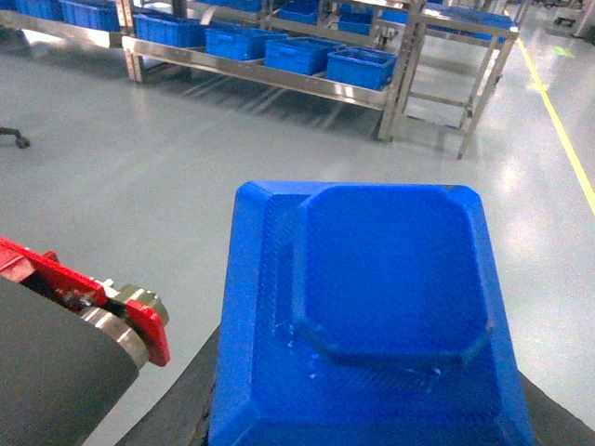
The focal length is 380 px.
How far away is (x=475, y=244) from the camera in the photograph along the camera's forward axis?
0.063 metres

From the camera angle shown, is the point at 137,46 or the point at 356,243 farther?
the point at 137,46

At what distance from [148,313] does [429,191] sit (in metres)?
0.371

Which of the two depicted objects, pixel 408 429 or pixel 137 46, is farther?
pixel 137 46

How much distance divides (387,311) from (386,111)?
2.568 meters

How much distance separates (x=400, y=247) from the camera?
6.4 cm

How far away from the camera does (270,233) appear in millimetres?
67

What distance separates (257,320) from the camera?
0.062 m

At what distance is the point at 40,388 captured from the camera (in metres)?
0.311

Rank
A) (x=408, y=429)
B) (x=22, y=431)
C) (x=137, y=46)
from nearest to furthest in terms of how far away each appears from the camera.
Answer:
(x=408, y=429), (x=22, y=431), (x=137, y=46)

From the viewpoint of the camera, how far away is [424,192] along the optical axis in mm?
66

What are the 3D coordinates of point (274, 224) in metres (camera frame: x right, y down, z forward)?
(-0.006, -0.002, 0.067)

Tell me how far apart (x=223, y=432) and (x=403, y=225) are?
4.5 cm

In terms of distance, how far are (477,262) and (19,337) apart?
0.406 m

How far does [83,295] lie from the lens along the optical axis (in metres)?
0.409

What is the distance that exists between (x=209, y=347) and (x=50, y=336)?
1.152 feet

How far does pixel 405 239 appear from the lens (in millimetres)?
65

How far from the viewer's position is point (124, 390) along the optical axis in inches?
14.61

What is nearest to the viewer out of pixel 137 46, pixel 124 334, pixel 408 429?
pixel 408 429

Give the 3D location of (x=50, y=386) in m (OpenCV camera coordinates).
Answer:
(-0.214, 0.130, 0.315)

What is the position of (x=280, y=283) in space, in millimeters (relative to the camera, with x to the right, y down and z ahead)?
(-4, 9, 64)

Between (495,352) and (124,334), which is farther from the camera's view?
(124,334)

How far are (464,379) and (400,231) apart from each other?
27mm
